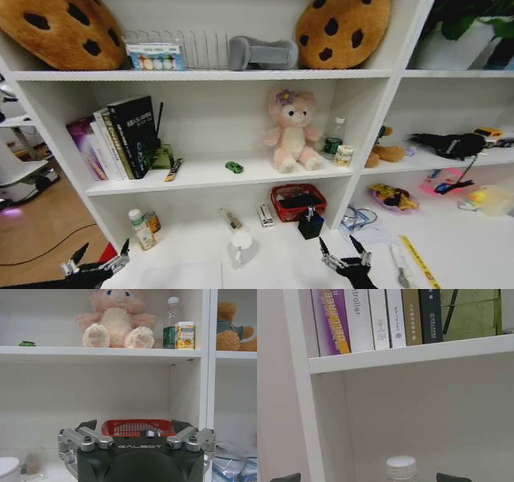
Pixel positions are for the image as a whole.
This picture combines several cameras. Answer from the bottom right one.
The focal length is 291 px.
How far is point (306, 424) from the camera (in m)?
0.347
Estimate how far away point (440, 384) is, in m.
0.556
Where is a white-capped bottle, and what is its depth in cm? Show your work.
Location: (402, 480)
Edge pixels: (387, 481), (418, 479)
Span in pixels = √((418 − 387)² + (481 − 479)²) = 31 px
Actual span ≈ 3.9 cm
Depth = focal length × actual span ÷ span in pixels = 291 × 3.9 ÷ 31 = 36.6 cm
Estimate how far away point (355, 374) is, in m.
0.570
